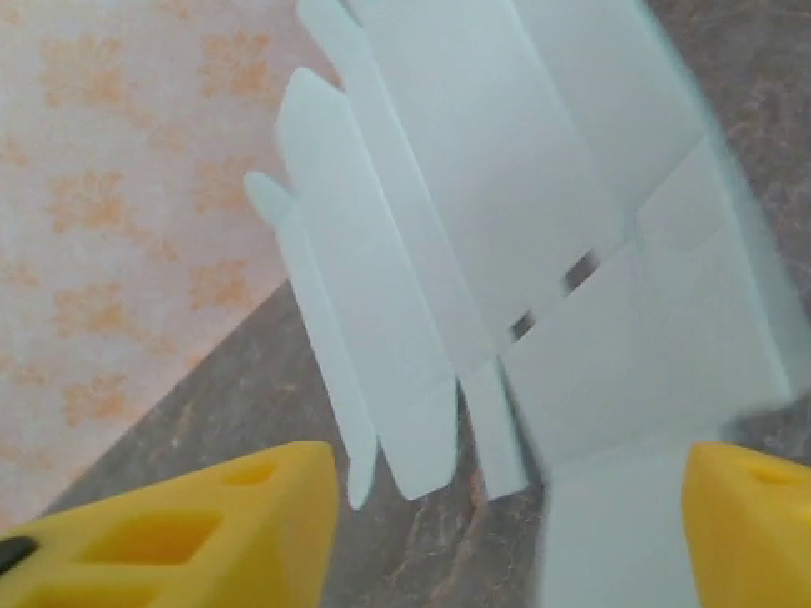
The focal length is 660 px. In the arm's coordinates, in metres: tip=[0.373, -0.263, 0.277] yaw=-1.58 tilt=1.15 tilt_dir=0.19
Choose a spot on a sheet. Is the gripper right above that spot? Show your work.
Sheet: at (525, 162)
Where the gripper would land: (643, 563)
Offset right in the picture ≈ -0.009 m
Offset up in the picture ≈ 0.091 m
Picture right, in the arm's axes = (cos(yaw), sin(yaw)) = (cos(-1.58), sin(-1.58)) = (-0.009, -1.000)
Picture up, in the arm's axes = (-sin(yaw), cos(yaw)) = (1.000, -0.009)
Move = offset right · picture right + offset up · picture up = -0.009 · (-0.009, -1.000) + 0.091 · (1.000, -0.009) = (0.091, 0.008) m
New position = tip + move = (0.373, -0.263) + (0.091, 0.008) = (0.464, -0.255) m
Length of the move = √(0.091² + 0.008²) = 0.091 m
Lined up (within 0.02 m)? 0.091 ≥ 0.02, so no
